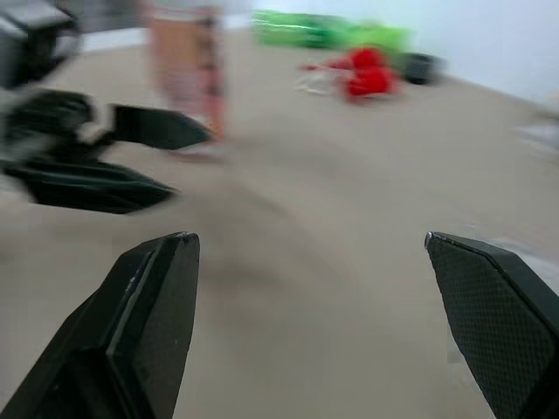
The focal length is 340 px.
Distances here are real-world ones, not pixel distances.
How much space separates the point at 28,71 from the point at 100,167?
62 mm

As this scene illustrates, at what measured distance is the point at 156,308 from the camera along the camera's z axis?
0.214ft

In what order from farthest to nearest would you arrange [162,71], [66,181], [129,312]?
[162,71] > [66,181] > [129,312]

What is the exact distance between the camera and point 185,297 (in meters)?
0.085

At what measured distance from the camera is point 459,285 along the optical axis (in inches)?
3.35

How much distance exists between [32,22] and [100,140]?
0.085 meters

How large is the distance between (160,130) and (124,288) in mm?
212

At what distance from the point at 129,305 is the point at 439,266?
80 mm

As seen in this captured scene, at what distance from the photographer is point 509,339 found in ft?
0.216

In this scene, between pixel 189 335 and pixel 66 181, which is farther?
pixel 66 181

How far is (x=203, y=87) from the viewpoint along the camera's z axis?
353 millimetres

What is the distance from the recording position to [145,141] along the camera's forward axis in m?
0.259

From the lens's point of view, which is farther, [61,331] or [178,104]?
[178,104]

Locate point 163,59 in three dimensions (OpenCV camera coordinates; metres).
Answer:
(-0.115, -0.151, 0.343)

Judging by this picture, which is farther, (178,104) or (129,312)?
(178,104)

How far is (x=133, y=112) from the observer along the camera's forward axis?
249 millimetres

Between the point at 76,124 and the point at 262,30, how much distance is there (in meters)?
0.662

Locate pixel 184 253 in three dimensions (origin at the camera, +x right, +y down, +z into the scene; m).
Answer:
(-0.023, 0.011, 0.085)

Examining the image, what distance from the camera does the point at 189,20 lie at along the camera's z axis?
31.5 centimetres

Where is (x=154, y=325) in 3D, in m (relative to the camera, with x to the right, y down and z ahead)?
(-0.023, 0.021, 0.064)

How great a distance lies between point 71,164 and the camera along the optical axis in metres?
0.202

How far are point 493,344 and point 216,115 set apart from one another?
1.144 feet

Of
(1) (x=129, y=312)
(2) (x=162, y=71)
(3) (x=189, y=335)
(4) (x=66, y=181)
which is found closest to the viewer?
(1) (x=129, y=312)
